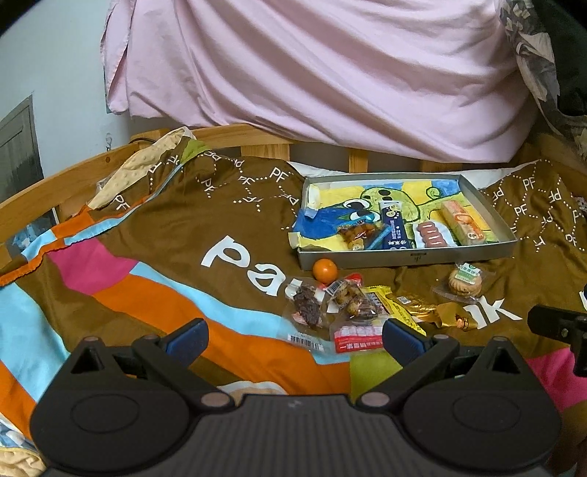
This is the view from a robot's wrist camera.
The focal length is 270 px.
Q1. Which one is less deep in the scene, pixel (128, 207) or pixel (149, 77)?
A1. Pixel (128, 207)

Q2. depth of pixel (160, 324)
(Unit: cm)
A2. 20.4 cm

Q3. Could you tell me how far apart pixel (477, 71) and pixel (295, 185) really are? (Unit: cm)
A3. 56.3 cm

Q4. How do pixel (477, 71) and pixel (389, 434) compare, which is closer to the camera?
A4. Pixel (389, 434)

